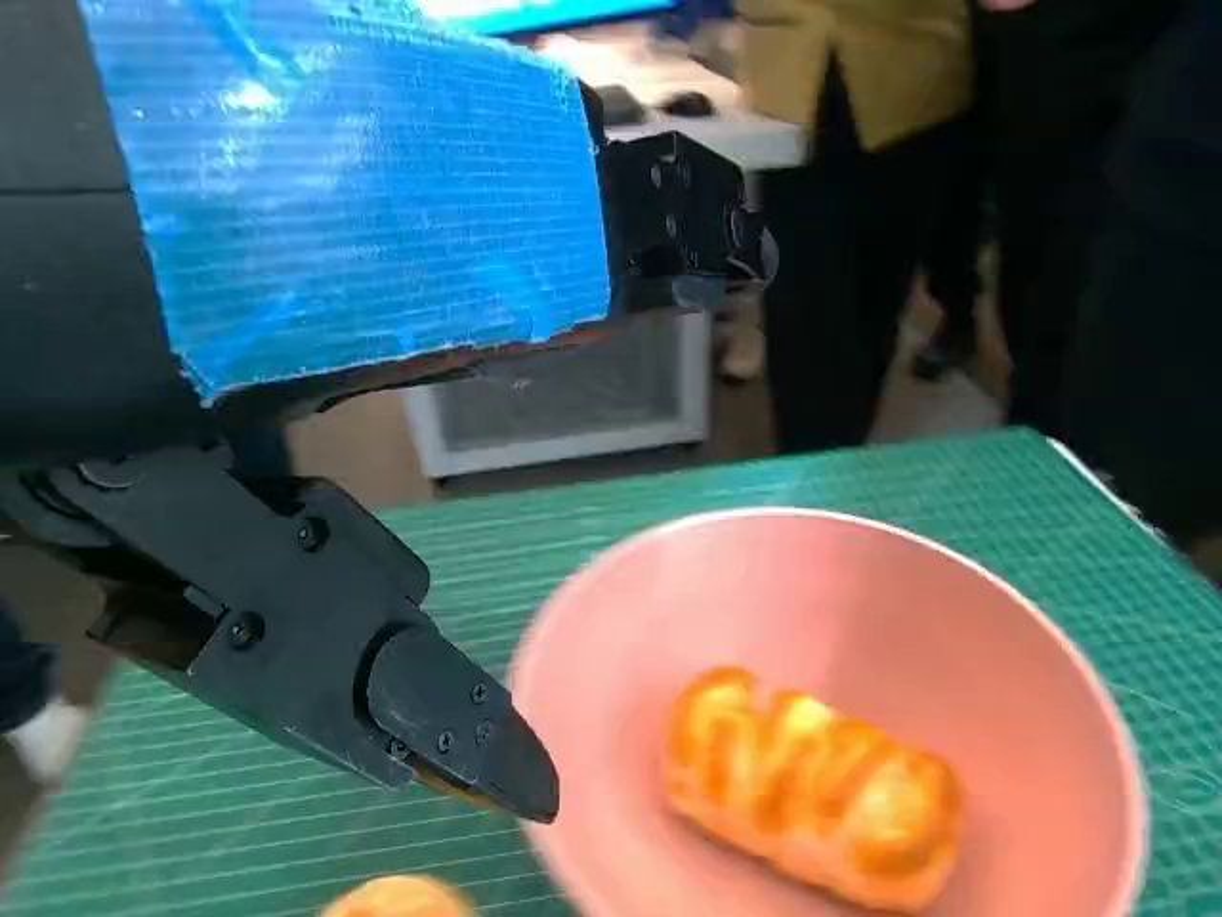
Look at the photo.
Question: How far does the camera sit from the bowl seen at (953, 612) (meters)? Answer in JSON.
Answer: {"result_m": 0.297}

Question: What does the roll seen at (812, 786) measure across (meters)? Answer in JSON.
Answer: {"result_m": 0.060}

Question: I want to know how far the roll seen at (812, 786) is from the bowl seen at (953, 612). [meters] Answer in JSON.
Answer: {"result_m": 0.091}

